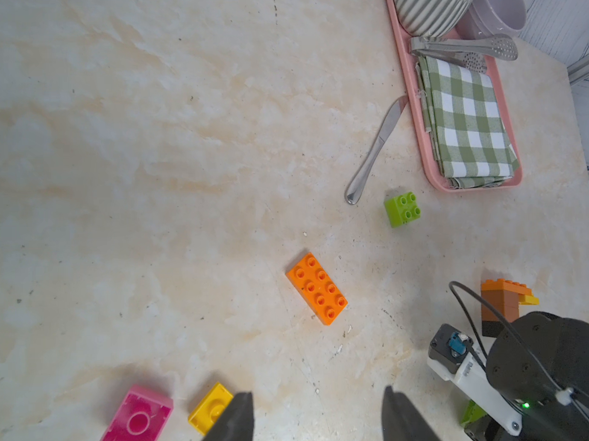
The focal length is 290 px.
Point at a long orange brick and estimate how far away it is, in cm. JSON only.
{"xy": [317, 288], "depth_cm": 27.8}
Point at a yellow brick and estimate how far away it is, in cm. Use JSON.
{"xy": [209, 407], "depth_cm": 22.1}
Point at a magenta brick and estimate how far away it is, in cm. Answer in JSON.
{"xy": [136, 420], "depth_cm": 19.3}
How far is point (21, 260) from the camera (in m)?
0.194
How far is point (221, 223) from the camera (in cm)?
25.8
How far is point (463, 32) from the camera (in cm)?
43.4
